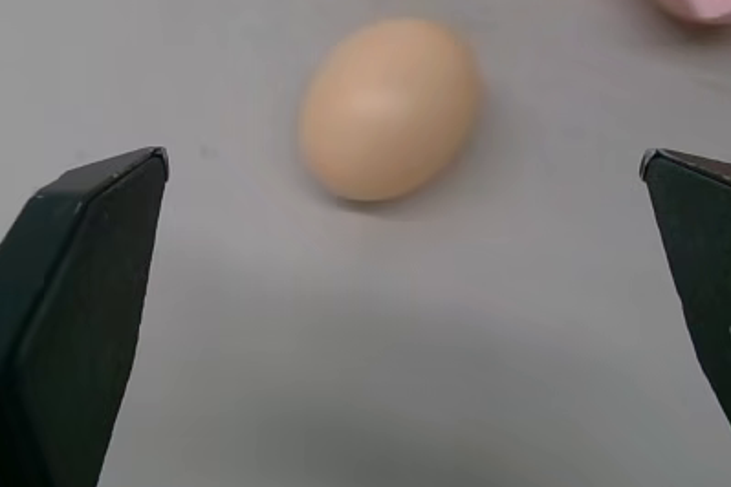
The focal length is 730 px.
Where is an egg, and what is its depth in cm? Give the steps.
Position in the image: (392, 97)
Edges: (317, 179), (458, 38)
Apparent span = sqrt((458 - 317)^2 + (179 - 38)^2) = 199 px
Real span: about 4.6 cm
Distance from the camera = focal length * real span / apparent span = 730 * 4.6 / 199 = 16.9 cm
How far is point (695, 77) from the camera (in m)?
0.191
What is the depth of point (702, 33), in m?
0.197
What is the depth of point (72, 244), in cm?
7.0
